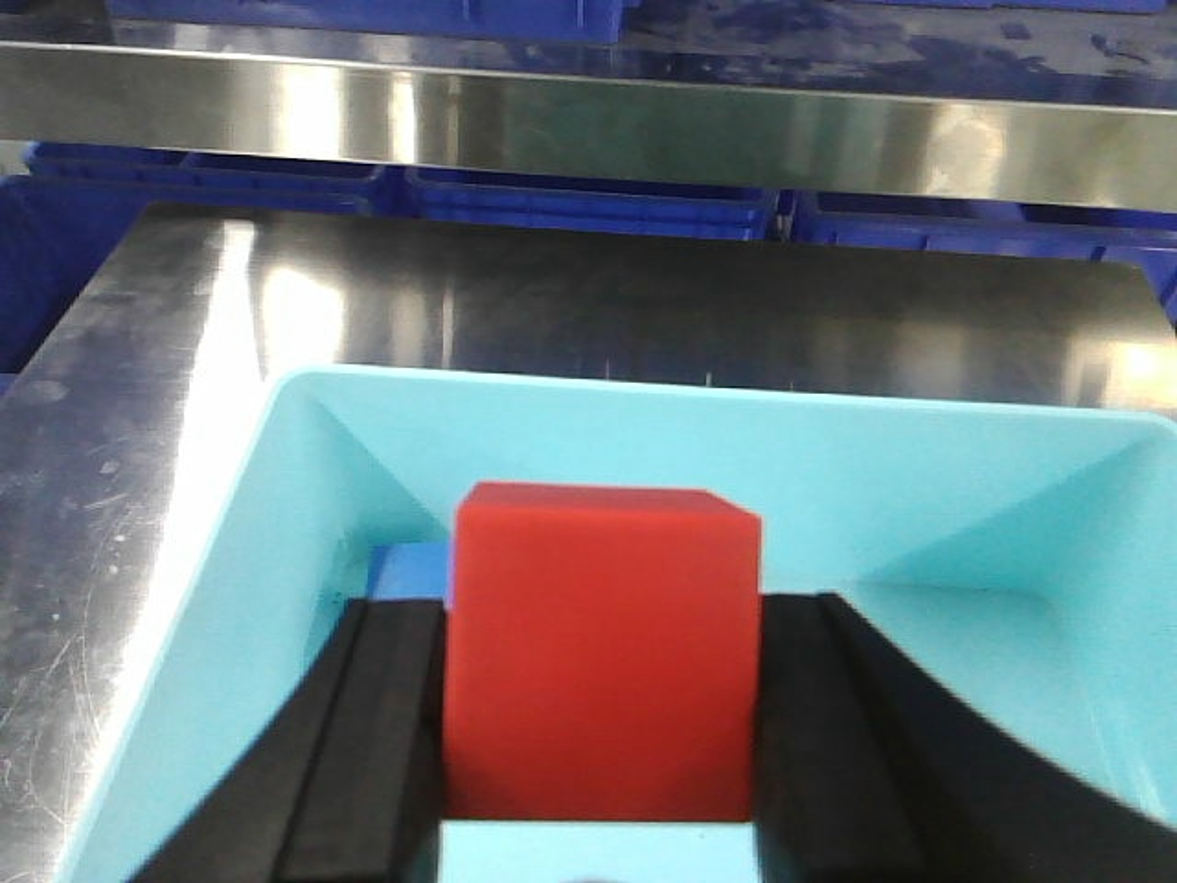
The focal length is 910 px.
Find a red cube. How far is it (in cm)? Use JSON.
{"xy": [602, 648], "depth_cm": 10.0}
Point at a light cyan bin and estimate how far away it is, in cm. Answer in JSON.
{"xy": [999, 534], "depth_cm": 36.0}
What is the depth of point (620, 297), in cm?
51.9
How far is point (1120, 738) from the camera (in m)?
0.330
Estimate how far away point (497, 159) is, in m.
0.521
